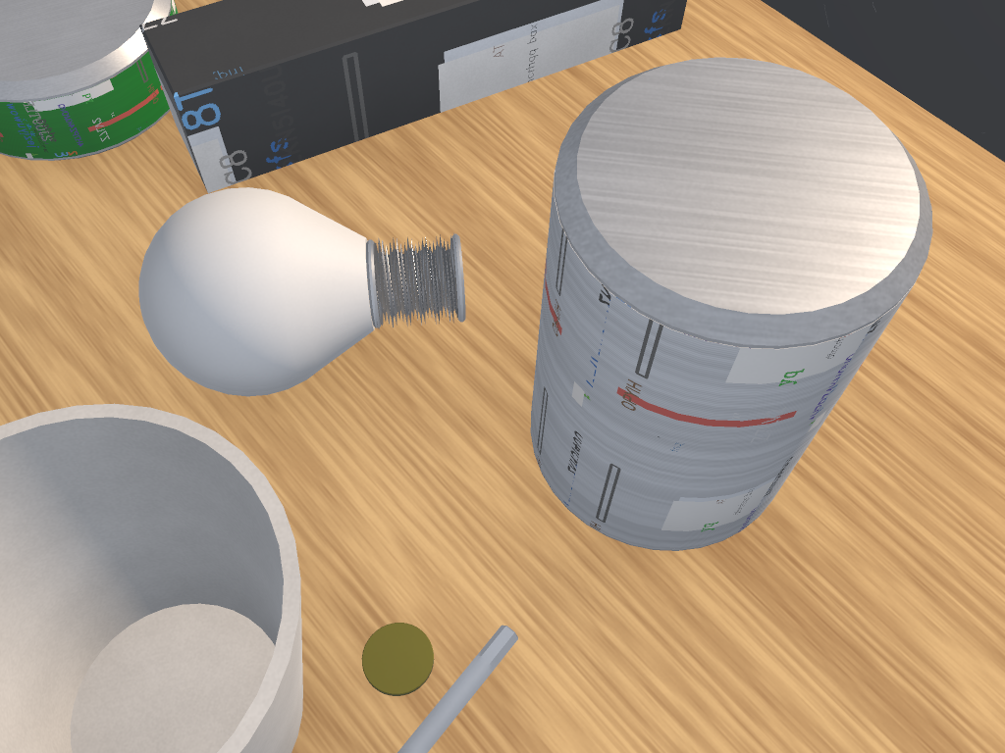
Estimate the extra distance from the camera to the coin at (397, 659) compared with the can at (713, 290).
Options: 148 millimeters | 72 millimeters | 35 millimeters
72 millimeters
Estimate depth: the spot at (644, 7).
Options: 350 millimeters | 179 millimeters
350 millimeters
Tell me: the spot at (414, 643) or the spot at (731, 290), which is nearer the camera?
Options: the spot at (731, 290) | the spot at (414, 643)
the spot at (731, 290)
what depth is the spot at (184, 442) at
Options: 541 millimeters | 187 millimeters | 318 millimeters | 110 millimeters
187 millimeters
